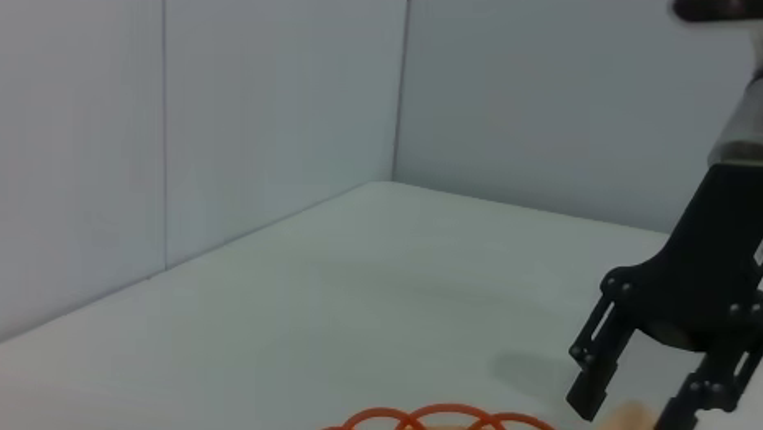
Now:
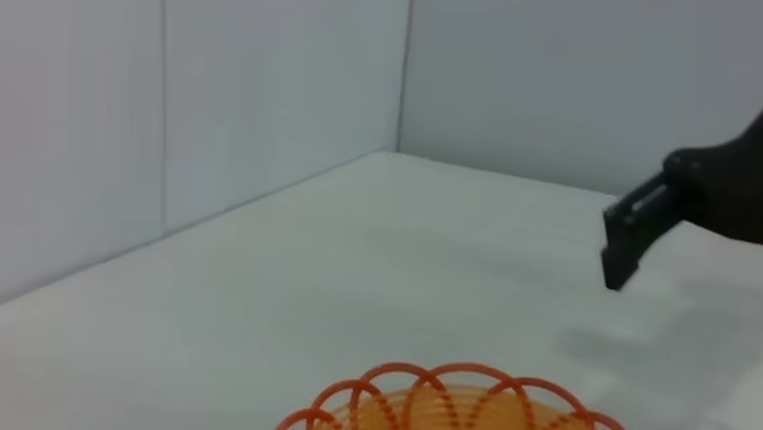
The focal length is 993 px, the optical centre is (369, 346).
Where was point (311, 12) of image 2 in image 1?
[303, 49]
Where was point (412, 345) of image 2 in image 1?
[404, 377]
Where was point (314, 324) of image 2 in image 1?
[308, 356]
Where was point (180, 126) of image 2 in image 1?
[176, 163]
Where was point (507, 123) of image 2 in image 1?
[497, 154]
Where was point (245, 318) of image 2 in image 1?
[241, 351]
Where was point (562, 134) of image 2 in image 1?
[551, 165]
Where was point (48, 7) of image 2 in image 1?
[47, 52]
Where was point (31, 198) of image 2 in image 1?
[31, 237]
